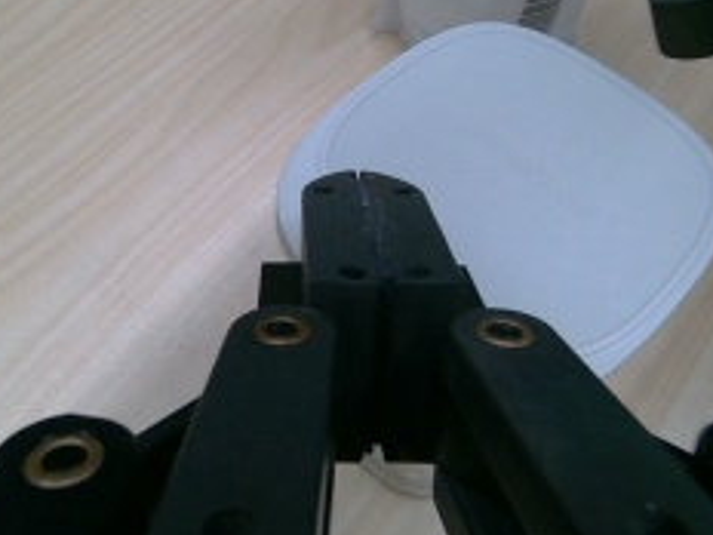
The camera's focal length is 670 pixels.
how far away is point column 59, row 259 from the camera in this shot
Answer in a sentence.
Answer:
In camera coordinates, point column 59, row 259 has a depth of 24 centimeters.
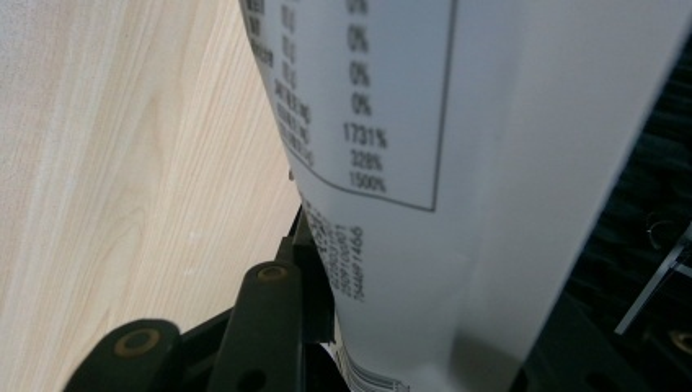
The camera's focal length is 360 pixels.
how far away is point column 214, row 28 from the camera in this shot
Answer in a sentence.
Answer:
In camera coordinates, point column 214, row 28 has a depth of 22 centimeters.
